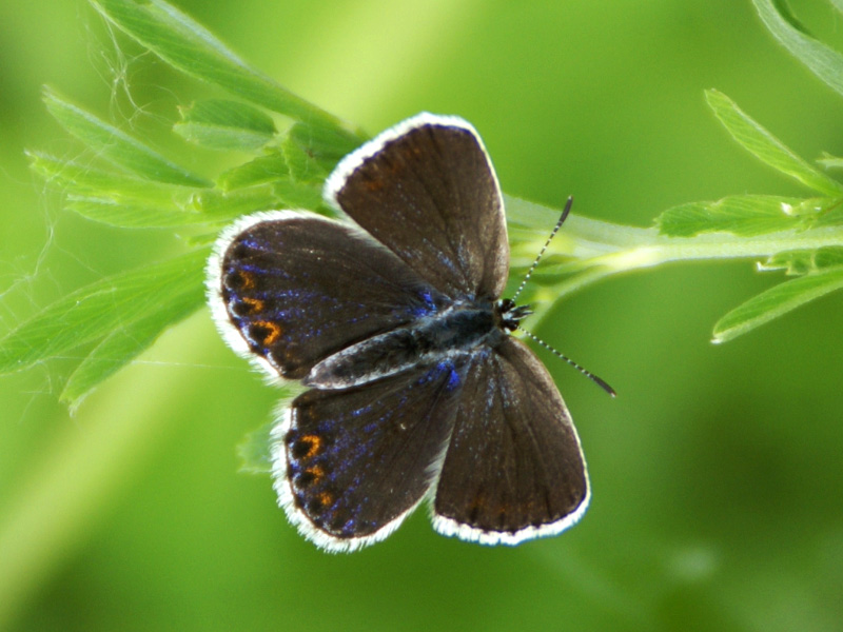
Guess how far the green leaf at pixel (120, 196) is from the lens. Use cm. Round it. About 7 centimeters
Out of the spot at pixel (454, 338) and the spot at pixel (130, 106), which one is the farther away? The spot at pixel (130, 106)
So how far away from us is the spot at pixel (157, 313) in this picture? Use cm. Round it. About 7 centimeters
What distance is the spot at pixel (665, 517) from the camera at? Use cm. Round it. About 9 centimeters
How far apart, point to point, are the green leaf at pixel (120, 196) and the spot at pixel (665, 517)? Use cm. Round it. About 5 centimeters
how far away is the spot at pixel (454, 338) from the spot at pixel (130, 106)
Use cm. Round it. About 4 centimeters
